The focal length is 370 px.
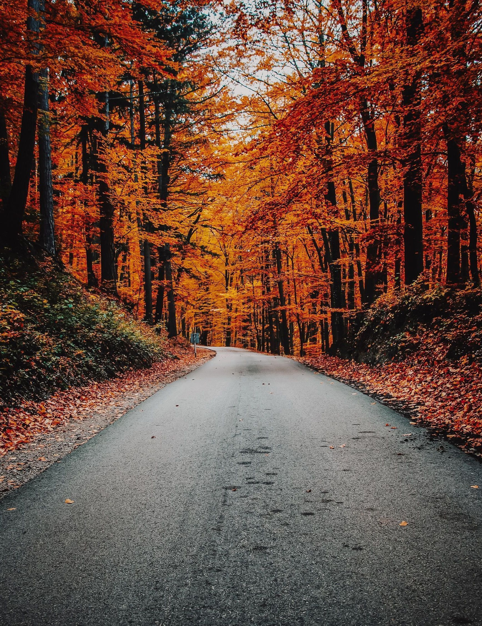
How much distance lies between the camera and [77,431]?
605cm

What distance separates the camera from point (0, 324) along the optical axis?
7.49 meters

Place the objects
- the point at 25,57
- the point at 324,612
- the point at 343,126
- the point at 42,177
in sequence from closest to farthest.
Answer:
the point at 324,612 < the point at 25,57 < the point at 42,177 < the point at 343,126

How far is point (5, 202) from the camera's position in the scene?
39.8 feet

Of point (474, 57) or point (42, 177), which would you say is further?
point (42, 177)

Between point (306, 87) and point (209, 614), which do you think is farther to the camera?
point (306, 87)

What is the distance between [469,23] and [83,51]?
8234 mm

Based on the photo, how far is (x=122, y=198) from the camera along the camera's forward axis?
53.9 ft

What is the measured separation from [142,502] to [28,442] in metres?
2.93

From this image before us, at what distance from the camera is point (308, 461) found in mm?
4340

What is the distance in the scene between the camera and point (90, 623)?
205cm

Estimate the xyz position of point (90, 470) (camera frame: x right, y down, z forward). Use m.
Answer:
(-1.74, 1.81, 4.31)

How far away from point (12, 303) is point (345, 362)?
11071 millimetres

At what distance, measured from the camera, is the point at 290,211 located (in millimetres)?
10773

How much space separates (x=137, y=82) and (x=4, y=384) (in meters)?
17.7

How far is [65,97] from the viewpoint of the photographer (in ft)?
49.7

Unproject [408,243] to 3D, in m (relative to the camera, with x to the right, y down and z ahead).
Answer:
(5.10, -2.12, 11.42)

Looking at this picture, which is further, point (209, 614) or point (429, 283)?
point (429, 283)

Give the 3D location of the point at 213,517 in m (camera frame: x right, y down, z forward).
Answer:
(-0.23, 1.72, 3.15)

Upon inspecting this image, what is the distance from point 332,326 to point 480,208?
363 inches

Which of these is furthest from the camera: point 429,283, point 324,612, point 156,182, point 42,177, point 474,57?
point 156,182

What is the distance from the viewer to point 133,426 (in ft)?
20.3

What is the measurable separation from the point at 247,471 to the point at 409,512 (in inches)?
66.3
